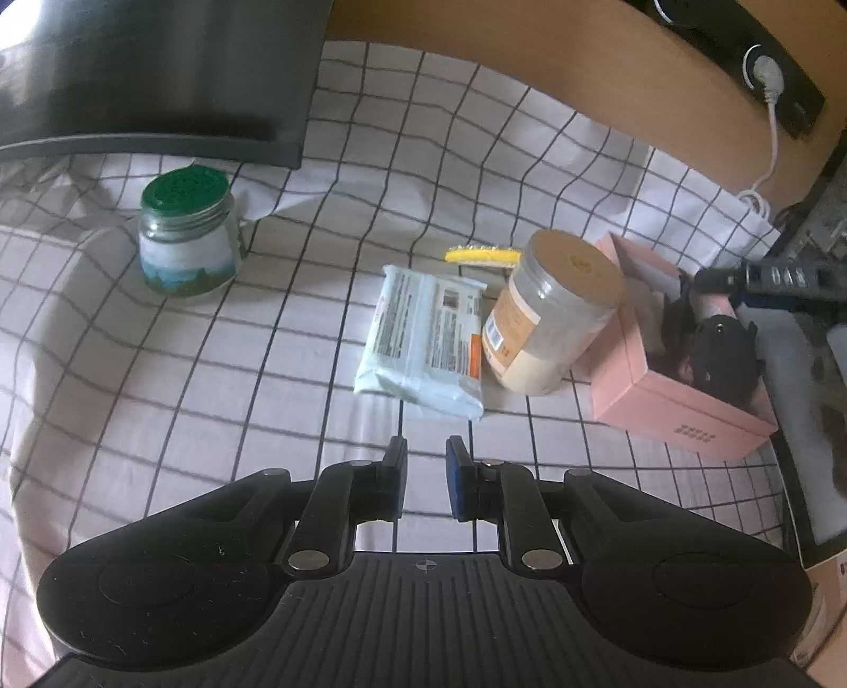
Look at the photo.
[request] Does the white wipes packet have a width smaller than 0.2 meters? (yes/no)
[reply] yes
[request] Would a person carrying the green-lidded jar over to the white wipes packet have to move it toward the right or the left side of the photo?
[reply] right
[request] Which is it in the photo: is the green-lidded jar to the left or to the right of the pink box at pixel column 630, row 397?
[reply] left
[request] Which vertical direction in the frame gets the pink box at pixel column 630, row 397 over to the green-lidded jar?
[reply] up
